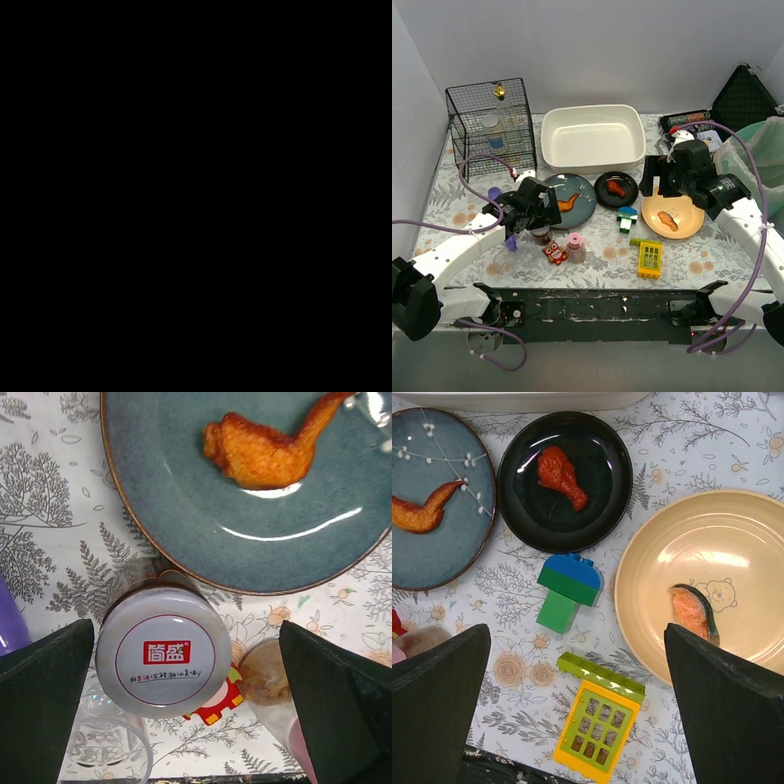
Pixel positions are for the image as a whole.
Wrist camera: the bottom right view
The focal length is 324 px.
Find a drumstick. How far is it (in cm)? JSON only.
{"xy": [562, 475], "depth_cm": 33.4}
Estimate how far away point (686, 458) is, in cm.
33.1
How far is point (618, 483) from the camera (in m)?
0.335
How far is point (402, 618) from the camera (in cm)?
41.5
